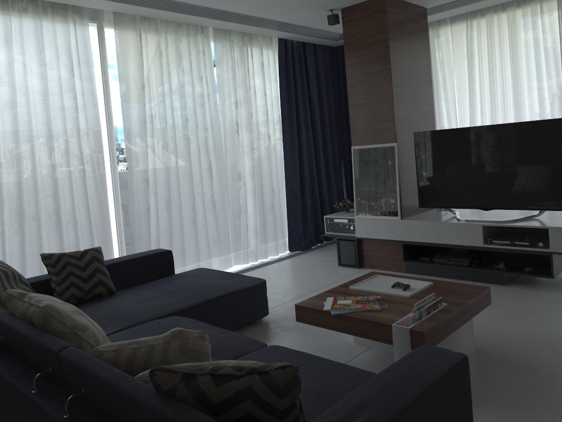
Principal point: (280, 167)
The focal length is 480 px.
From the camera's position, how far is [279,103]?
19.1ft

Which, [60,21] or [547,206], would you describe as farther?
[60,21]

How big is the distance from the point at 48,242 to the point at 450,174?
3.43m

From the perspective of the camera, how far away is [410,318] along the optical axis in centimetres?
232

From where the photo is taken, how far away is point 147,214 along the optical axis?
441 cm

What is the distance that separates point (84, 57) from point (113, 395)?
11.2 feet

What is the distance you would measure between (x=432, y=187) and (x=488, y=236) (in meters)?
0.64

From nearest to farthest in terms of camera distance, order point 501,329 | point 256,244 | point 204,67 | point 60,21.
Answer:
1. point 501,329
2. point 60,21
3. point 204,67
4. point 256,244

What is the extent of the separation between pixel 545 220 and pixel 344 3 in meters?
2.57

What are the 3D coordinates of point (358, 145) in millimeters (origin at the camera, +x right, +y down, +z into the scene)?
(752, -218, 4725)

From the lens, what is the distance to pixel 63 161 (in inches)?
157

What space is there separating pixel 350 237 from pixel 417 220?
29.6 inches

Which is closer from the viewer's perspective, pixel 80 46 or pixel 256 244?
pixel 80 46

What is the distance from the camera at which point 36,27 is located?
383 cm

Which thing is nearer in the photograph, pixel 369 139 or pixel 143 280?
pixel 143 280

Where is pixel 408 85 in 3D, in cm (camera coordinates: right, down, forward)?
(121, -78, 462)

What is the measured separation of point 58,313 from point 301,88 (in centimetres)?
455

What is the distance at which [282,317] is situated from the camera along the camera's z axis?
3560 millimetres

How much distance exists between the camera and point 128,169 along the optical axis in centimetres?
433

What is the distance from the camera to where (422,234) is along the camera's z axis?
427 centimetres

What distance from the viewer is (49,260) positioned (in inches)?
127

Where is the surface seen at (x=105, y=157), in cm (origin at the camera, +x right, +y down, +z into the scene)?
(-157, -9, 435)

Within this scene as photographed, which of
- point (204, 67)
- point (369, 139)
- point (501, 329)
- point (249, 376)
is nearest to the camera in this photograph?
point (249, 376)
